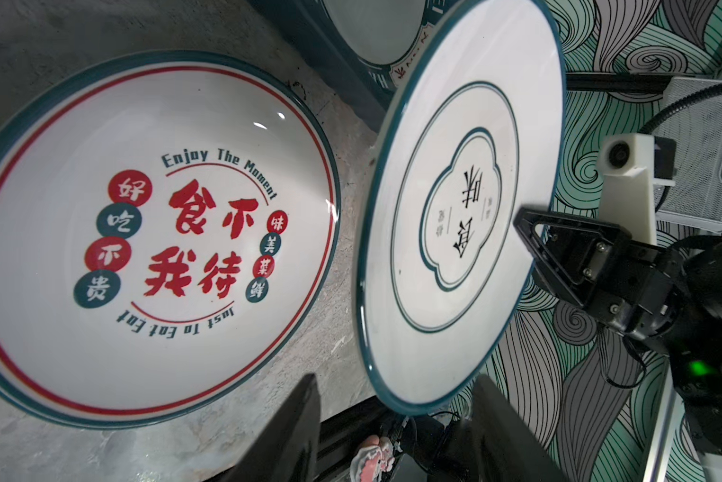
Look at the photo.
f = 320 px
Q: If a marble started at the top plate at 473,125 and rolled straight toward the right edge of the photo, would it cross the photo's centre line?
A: No.
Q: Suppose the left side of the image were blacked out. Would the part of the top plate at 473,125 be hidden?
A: No.
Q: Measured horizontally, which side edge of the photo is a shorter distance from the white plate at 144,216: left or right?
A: Left.
